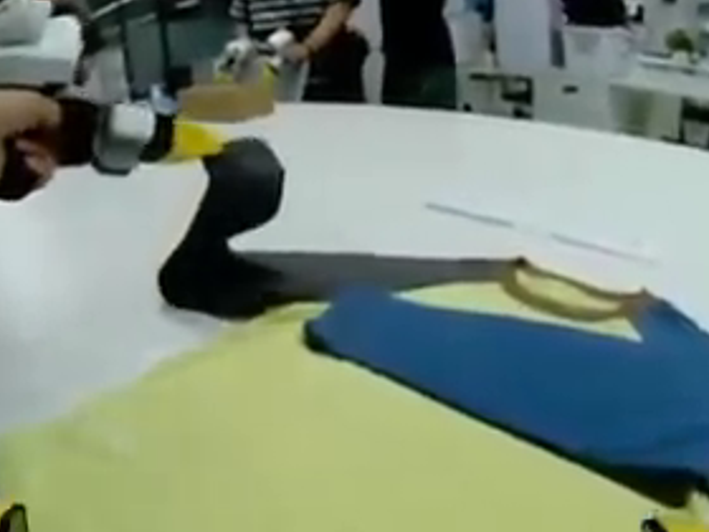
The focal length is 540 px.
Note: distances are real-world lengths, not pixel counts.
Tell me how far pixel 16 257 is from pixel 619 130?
2.466m

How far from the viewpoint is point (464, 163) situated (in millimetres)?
822

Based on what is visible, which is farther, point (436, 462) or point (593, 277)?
point (593, 277)

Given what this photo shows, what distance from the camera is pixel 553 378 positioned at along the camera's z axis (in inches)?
12.48

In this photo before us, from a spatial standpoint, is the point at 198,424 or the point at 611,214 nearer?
the point at 198,424

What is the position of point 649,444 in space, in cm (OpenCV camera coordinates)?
(16.2, 9.6, 25.0)

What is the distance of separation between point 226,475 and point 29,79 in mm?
269

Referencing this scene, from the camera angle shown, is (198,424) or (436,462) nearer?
(436,462)

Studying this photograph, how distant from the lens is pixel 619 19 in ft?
12.585

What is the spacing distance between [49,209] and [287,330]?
24.02 inches

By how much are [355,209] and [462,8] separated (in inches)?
128.55

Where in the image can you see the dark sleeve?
[224,236]

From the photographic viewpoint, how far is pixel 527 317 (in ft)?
1.264

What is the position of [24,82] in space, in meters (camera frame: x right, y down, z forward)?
(-0.207, -0.118, 0.280)

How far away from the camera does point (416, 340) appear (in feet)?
1.207

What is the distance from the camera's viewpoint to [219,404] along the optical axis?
0.320 m

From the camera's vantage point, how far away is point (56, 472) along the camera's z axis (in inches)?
10.24

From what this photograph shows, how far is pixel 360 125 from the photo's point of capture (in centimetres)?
117.1
